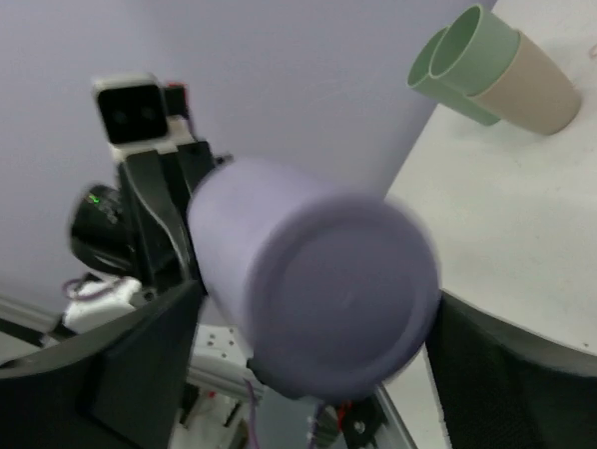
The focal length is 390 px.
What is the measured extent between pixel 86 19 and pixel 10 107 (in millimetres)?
191

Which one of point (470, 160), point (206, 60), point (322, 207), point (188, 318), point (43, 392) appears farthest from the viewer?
point (206, 60)

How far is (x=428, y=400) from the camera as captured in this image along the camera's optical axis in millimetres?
420

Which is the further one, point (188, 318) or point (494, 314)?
point (494, 314)

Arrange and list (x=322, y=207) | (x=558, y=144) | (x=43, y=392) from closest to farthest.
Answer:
(x=43, y=392)
(x=322, y=207)
(x=558, y=144)

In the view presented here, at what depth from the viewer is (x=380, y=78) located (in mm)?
743

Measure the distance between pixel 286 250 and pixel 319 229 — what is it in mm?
11

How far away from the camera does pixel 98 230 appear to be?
27.6 cm

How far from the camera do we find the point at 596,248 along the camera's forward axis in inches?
12.71

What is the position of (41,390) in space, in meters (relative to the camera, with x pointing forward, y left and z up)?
(0.063, 0.041, -0.027)

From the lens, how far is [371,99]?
75.1 centimetres

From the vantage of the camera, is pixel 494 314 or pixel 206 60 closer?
pixel 494 314

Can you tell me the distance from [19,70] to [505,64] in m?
0.71

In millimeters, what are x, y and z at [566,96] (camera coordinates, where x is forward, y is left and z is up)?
(401, -280, 133)

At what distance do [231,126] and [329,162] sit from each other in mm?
199

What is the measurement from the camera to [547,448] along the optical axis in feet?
0.21

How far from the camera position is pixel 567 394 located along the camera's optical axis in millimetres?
59

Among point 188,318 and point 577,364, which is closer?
point 577,364

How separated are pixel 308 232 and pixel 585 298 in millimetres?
315

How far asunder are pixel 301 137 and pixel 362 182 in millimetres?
154

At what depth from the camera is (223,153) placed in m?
0.73

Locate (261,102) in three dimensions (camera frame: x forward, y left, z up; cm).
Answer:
(72.2, 6.8, 22.2)

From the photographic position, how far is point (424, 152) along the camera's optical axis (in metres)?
0.69
